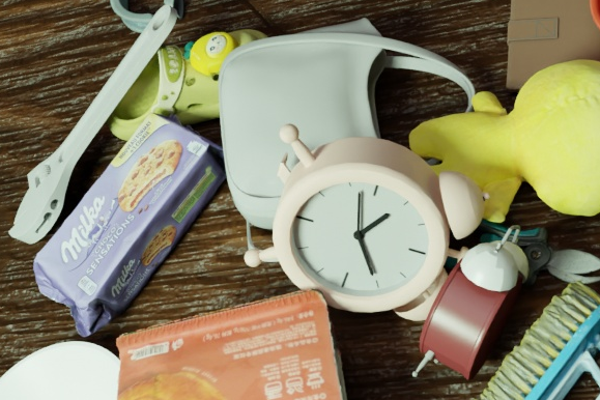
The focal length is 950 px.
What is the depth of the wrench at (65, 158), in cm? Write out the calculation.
Edges: (163, 5), (20, 241)
Actual span across the line of sight ≈ 26.6 cm
Apparent span = √((163 − 20)² + (241 − 5)²) = 276 px
Distance = focal length × actual span / apparent span = 950 × 26.6 / 276 = 91.6 cm
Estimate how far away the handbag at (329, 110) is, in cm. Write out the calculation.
Edges: (236, 208), (460, 69)
Actual span across the line of sight ≈ 23.1 cm
Apparent span = √((460 − 236)² + (208 − 69)²) = 264 px
Distance = focal length × actual span / apparent span = 950 × 23.1 / 264 = 83.1 cm
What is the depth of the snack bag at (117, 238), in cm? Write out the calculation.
Edges: (218, 145), (75, 326)
Actual span across the line of sight ≈ 21.1 cm
Apparent span = √((218 − 75)² + (326 − 145)²) = 231 px
Distance = focal length × actual span / apparent span = 950 × 21.1 / 231 = 86.8 cm
